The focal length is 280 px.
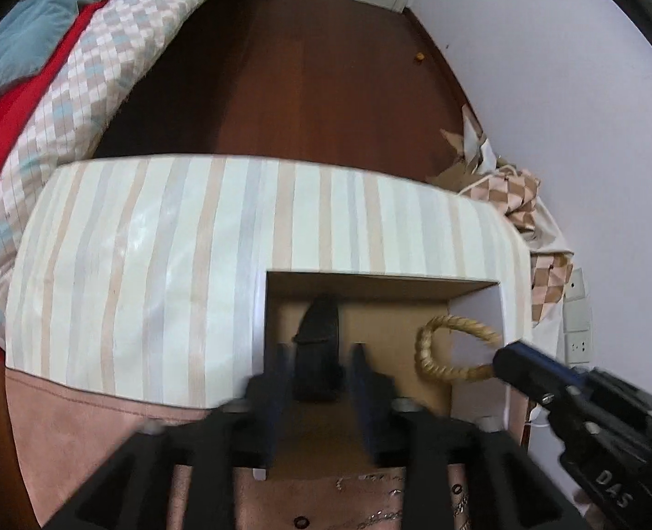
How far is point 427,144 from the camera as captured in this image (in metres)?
0.952

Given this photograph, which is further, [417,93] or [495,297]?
[417,93]

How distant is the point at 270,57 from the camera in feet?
3.017

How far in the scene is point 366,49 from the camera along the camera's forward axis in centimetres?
108.8

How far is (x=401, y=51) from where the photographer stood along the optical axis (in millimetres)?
1157

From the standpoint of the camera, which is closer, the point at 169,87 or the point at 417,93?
the point at 169,87

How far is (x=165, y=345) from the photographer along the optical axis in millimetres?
187

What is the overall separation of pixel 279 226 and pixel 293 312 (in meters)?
0.073

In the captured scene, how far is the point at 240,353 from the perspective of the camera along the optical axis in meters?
0.200

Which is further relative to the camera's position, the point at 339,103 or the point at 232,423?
the point at 339,103

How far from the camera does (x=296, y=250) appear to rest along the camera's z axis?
0.768ft

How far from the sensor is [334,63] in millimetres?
986

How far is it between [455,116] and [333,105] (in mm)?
595

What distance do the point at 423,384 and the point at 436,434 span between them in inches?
6.91

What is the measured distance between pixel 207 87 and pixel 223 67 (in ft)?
0.491

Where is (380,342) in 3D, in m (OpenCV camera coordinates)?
(0.046, 0.064, 0.226)

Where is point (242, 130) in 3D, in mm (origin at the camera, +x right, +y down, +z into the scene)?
(-255, -418, 778)
